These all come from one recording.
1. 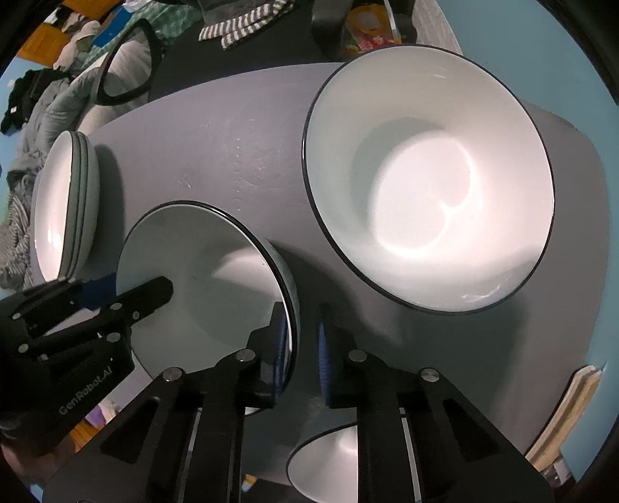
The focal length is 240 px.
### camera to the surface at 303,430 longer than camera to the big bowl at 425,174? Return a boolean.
true

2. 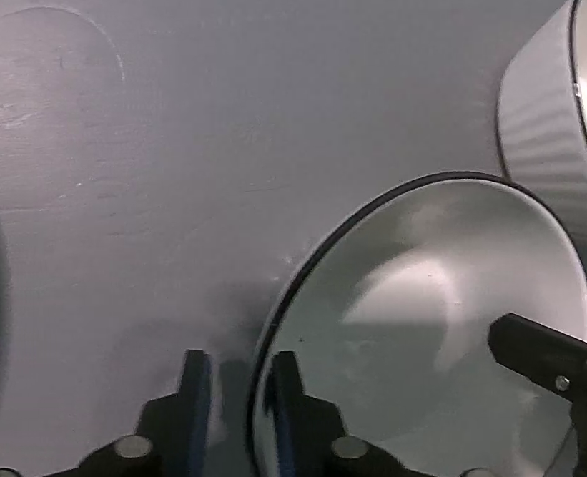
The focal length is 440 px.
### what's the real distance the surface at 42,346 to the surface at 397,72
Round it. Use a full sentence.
The vector from the surface at 42,346 to the surface at 397,72 has a length of 6 inches.

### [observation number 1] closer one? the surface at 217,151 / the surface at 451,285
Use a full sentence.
Of the surface at 217,151 and the surface at 451,285, the shallower in depth is the surface at 451,285.

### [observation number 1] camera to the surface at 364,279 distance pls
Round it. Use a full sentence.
In camera coordinates, the surface at 364,279 has a depth of 3 inches.

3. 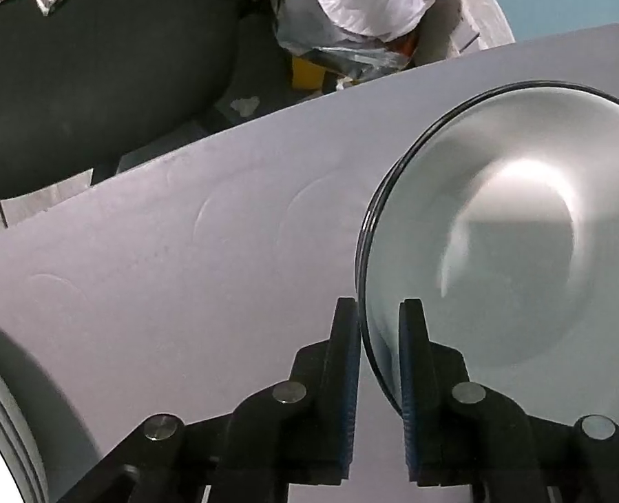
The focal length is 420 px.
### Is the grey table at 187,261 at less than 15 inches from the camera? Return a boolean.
true

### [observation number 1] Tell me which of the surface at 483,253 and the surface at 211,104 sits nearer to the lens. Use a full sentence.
Out of the surface at 483,253 and the surface at 211,104, closest to the camera is the surface at 483,253.

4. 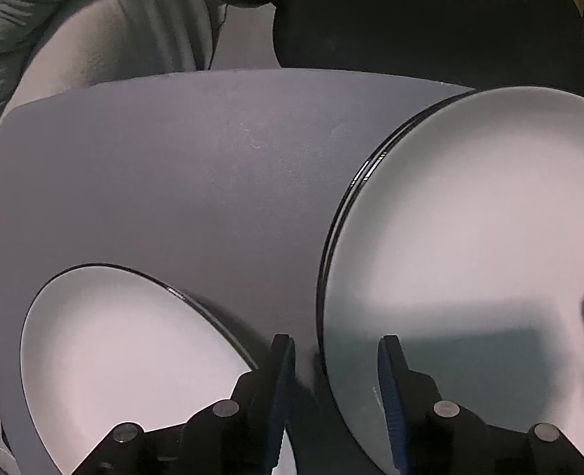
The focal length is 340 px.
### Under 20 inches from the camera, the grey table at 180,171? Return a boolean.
true

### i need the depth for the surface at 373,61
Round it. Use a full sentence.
The distance from the camera to the surface at 373,61 is 14 inches.

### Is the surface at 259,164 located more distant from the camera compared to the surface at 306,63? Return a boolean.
false

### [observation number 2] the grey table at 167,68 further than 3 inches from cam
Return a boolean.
true

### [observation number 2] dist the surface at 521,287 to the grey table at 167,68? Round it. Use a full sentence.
Taking depth into account, the surface at 521,287 and the grey table at 167,68 are 5 inches apart.

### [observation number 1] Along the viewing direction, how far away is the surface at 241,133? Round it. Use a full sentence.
The camera sees the surface at 241,133 at a depth of 6 inches.

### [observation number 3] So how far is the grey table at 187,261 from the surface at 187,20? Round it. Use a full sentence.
Measured point to point, the grey table at 187,261 and the surface at 187,20 are 12 inches apart.

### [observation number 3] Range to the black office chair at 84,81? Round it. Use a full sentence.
The camera's distance to the black office chair at 84,81 comes out to 16 inches.

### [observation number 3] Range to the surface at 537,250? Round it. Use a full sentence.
The camera sees the surface at 537,250 at a depth of 5 inches.

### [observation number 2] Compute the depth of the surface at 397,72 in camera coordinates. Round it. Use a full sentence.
The photo places the surface at 397,72 at a depth of 6 inches.

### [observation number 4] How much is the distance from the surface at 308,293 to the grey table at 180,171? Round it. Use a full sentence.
Measured point to point, the surface at 308,293 and the grey table at 180,171 are 3 inches apart.

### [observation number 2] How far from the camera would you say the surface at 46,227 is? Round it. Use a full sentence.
From the lens, the surface at 46,227 is about 5 inches away.

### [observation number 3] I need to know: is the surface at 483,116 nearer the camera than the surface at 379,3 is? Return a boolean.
true

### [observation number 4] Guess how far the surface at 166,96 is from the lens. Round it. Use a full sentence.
The estimated depth of the surface at 166,96 from the camera is 6 inches.

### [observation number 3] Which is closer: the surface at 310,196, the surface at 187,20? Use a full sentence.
Of the surface at 310,196 and the surface at 187,20, the shallower in depth is the surface at 310,196.

